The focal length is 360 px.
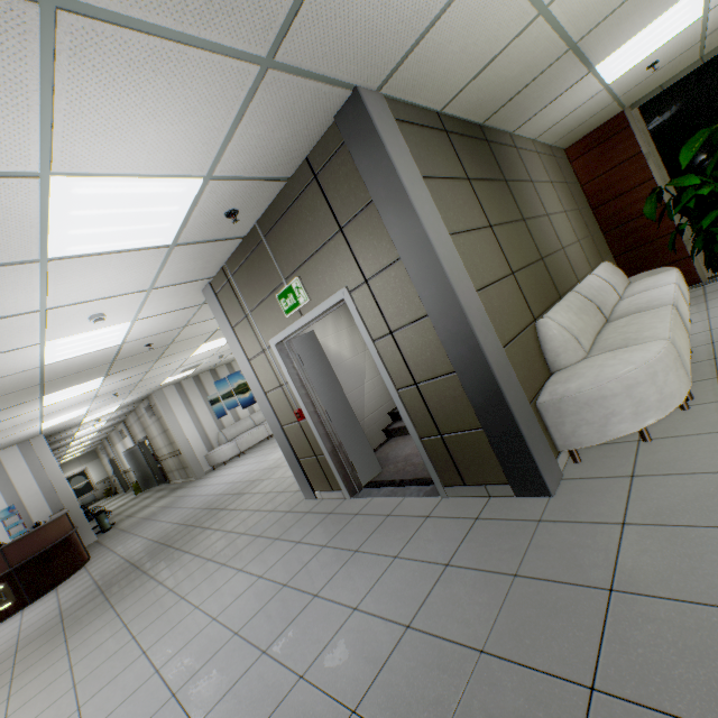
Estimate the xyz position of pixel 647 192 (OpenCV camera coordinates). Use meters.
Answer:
(5.11, -2.95, 6.35)

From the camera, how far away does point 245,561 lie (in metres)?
4.09

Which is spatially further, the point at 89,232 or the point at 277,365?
the point at 277,365

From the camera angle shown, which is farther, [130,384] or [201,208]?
[130,384]

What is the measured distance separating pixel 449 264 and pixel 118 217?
2500 mm

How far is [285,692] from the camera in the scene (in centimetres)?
209

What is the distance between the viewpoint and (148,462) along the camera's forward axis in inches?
622

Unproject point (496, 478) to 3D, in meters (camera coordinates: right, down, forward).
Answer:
(1.13, 0.98, 2.95)

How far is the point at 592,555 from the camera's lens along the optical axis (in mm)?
2006

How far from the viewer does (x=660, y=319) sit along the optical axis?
3389 mm

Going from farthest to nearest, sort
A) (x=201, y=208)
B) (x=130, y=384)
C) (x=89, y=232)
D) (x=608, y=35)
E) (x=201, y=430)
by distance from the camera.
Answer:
(x=201, y=430) → (x=130, y=384) → (x=608, y=35) → (x=201, y=208) → (x=89, y=232)

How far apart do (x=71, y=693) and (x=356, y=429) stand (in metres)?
3.56

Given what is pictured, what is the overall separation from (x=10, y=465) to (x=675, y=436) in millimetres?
13468

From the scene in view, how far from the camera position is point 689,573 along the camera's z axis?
65.8 inches

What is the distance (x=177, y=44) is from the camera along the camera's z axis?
1705mm

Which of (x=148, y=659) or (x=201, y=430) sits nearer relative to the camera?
(x=148, y=659)

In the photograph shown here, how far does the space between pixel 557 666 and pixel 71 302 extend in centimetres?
467

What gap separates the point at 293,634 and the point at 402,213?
10.3ft

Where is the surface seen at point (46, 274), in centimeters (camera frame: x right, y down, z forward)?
(-260, -70, 298)

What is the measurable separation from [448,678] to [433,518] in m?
1.41

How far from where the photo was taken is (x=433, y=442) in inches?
128

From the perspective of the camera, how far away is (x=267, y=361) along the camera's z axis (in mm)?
4594

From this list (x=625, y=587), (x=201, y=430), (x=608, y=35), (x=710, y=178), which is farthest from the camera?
(x=201, y=430)
